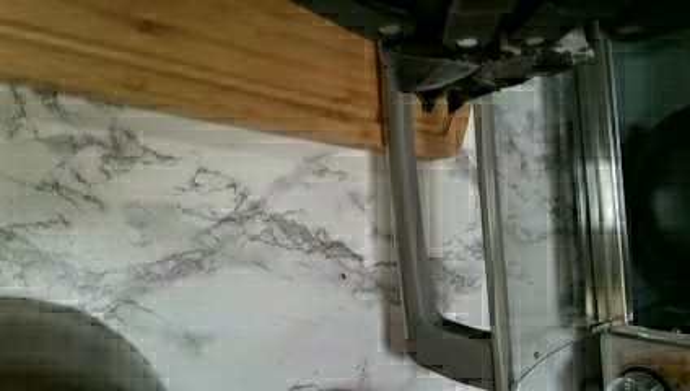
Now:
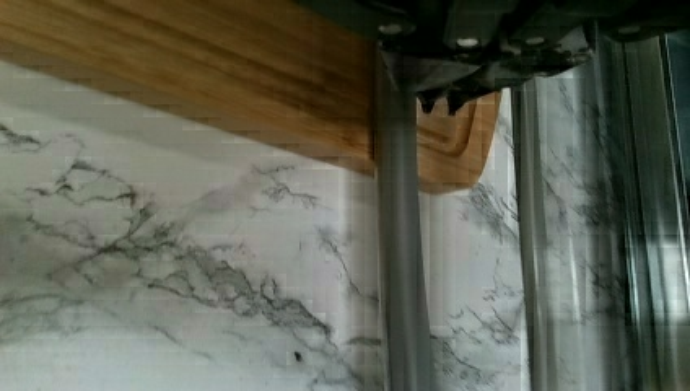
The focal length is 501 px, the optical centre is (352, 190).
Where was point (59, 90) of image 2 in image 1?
[183, 123]
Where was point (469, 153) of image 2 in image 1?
[452, 132]
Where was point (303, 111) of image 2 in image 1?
[335, 119]
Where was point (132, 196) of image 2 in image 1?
[234, 185]
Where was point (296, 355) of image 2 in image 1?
[342, 275]
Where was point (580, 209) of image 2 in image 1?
[539, 158]
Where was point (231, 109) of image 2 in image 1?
[291, 125]
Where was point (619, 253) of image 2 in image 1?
[571, 188]
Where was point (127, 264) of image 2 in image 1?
[237, 228]
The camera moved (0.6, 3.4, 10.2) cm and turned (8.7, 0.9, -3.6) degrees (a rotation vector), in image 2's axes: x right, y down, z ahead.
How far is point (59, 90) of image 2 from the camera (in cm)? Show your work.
Match in image 1: (183, 123)
Lens distortion: small
Without the rotation = (183, 123) rotated by (-8.7, -0.9, 3.6) degrees = (178, 189)
Parallax in x = 178 - 59 = 119 px
Pixels from centre = 178 - 352 = -174 px
Depth = (focal length · move right - pixels from centre · move ahead) / parallax = (501 · 0.6 - (-174) · 10.2) / 119 = (300.6 - (-1774.8)) / 119 = 2075.4 / 119 = 17.4 cm
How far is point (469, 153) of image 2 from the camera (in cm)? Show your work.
Match in image 1: (452, 132)
Lens distortion: small
Without the rotation = (452, 132) rotated by (-8.7, -0.9, 3.6) degrees = (444, 214)
Parallax in y = 214 - 153 = 61 px
Pixels from centre = 214 - 190 = 24 px
Depth = (focal length · move down - pixels from centre · move ahead) / parallax = (501 · 3.4 - 24 · 10.2) / 61 = (1703.4 - 244.8) / 61 = 1458.6 / 61 = 23.9 cm
